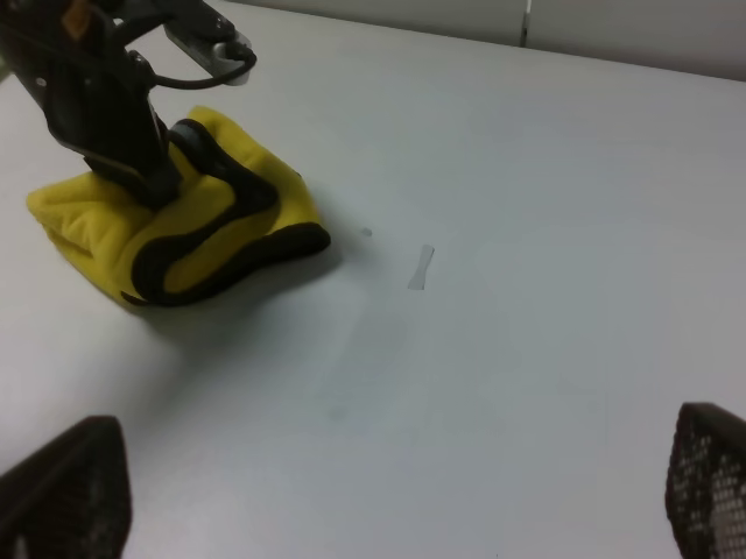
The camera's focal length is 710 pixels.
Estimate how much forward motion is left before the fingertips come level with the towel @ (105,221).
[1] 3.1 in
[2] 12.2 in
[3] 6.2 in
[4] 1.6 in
2
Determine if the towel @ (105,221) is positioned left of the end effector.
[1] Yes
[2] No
1
